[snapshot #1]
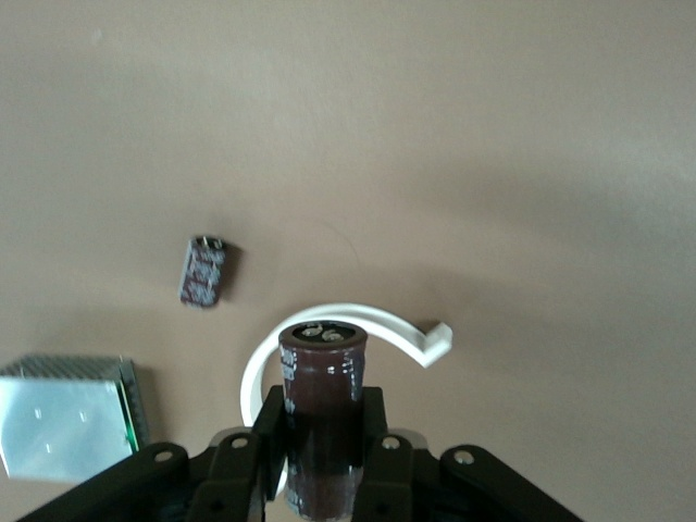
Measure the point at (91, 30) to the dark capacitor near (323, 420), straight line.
30.9 centimeters
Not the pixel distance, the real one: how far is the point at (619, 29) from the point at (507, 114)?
7.3 centimeters
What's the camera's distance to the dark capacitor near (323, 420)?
13.1 centimeters
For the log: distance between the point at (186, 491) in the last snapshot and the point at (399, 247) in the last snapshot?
21.3 centimeters
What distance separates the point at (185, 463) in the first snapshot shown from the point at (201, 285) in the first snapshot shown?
19.7 centimeters
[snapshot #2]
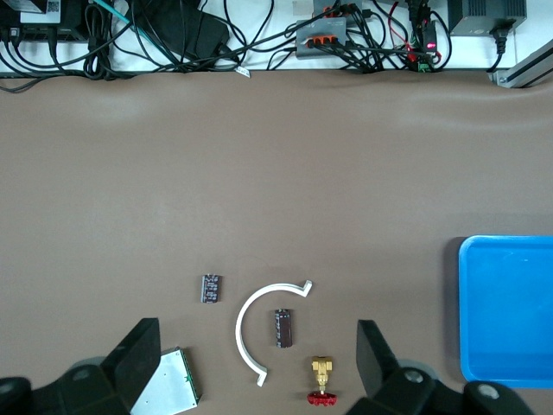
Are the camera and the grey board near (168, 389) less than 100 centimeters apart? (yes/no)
yes
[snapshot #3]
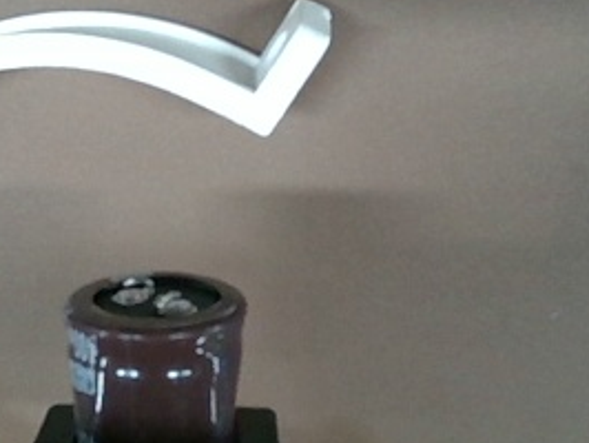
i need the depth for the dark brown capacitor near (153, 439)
13.0 centimeters
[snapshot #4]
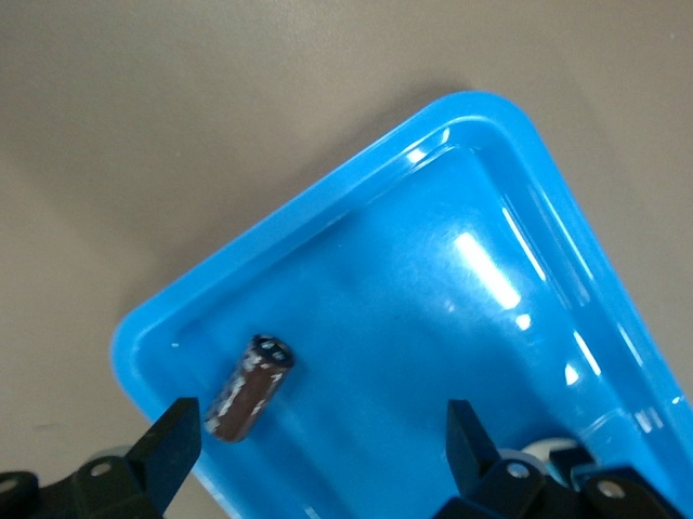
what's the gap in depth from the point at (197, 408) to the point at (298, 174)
8.9 centimeters
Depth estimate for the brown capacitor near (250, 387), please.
23.6 centimeters
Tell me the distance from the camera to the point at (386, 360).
26.1 centimeters
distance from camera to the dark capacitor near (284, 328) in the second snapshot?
58.5 centimeters
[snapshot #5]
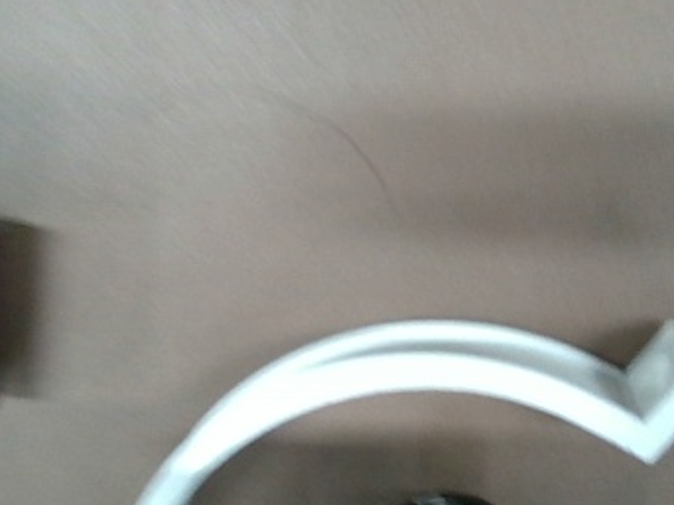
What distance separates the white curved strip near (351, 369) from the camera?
16.6 centimeters
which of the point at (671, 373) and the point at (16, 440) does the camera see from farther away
the point at (16, 440)
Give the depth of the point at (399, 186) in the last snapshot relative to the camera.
18.1 centimeters
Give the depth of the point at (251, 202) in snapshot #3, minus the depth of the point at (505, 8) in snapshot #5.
4.3 centimeters
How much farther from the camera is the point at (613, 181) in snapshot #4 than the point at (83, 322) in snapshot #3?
10.5 centimeters
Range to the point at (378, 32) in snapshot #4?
22.2 centimeters
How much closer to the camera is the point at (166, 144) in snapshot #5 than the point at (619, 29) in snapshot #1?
5.1 centimeters
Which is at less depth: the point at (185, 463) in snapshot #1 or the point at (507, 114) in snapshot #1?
the point at (185, 463) in snapshot #1
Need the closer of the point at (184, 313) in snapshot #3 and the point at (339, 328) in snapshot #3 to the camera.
the point at (184, 313) in snapshot #3
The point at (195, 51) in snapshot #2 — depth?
62.6 centimeters
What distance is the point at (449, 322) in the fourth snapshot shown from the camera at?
25.4 centimeters
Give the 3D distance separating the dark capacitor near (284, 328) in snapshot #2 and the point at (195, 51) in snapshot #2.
53.4 centimeters
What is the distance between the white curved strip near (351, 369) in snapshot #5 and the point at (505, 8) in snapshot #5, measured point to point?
8.7 centimeters
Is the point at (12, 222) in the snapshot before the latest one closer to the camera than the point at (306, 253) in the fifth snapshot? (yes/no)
no
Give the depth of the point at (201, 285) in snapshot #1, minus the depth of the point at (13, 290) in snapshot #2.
-30.9 centimeters
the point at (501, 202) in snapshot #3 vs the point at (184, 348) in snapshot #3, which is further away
the point at (501, 202) in snapshot #3
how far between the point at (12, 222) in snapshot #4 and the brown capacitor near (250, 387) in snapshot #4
17.6 centimeters
